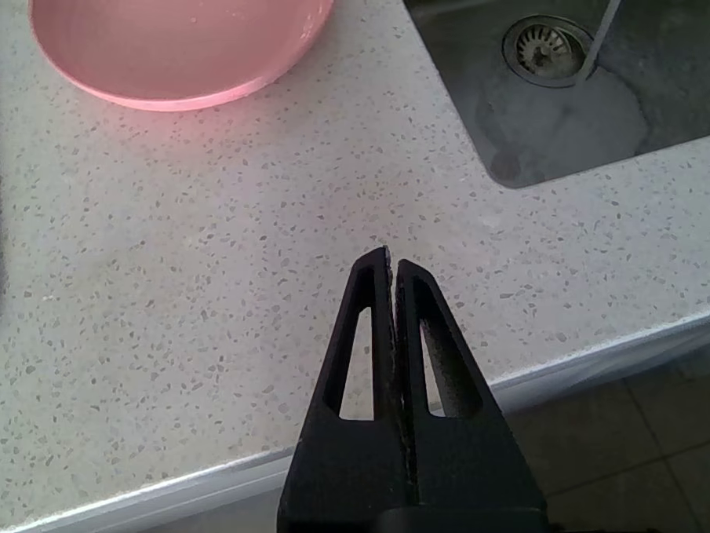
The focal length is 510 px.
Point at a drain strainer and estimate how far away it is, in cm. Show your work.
Position in the image: (544, 45)
Edges: (505, 34), (582, 64)
Size in the image = √((582 - 505)² + (64 - 34)²) = 83 px
True size ≈ 10.1 cm
Depth = focal length × true size / size in the image = 510 × 10.1 / 83 = 62.1 cm
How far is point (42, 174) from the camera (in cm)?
30.5
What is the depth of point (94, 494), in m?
0.24
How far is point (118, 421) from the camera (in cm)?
25.5
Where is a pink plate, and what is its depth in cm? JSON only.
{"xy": [168, 56], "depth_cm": 33.7}
